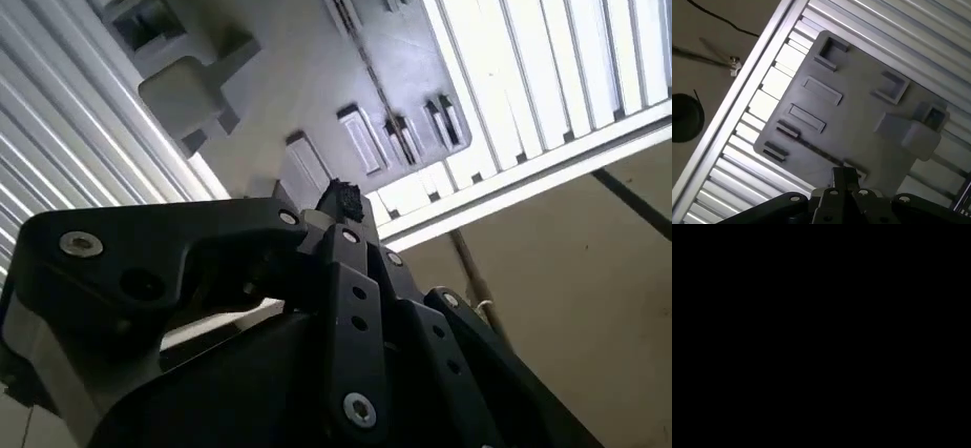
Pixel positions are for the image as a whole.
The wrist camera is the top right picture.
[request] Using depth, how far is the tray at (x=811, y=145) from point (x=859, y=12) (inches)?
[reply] 8.3 in
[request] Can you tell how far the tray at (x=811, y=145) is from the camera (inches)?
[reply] 13.8 in
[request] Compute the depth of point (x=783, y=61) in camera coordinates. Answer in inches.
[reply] 13.9 in
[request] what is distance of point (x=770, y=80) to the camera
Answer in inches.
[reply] 14.0 in
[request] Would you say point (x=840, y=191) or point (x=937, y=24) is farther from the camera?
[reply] point (x=937, y=24)
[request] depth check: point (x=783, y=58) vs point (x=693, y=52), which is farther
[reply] point (x=693, y=52)
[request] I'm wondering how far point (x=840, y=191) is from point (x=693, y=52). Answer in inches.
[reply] 22.3 in
